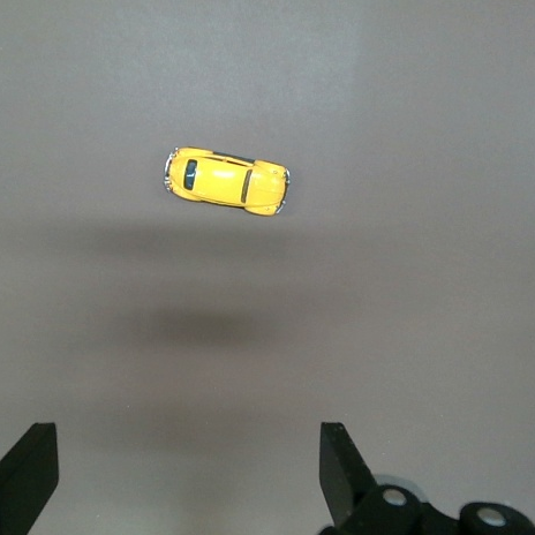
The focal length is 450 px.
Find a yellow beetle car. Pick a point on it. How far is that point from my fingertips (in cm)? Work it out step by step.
Where the fingertips would meet: pixel (190, 432), depth ~ 16.4 cm
Yellow beetle car: pixel (197, 174), depth ~ 37.9 cm
Ahead = object depth - fingertip depth = 37.9 - 16.4 = 21.5 cm
Right of the fingertips ~ -0.7 cm
Down from the fingertips ~ -13.7 cm
Straight-line distance = sqrt(ahead**2 + right**2 + down**2) = sqrt(21.5**2 + (-0.7)**2 + (-13.7)**2) = 25.5 cm
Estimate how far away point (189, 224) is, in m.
0.42
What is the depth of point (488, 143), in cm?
40.5
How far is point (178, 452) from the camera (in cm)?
48.3
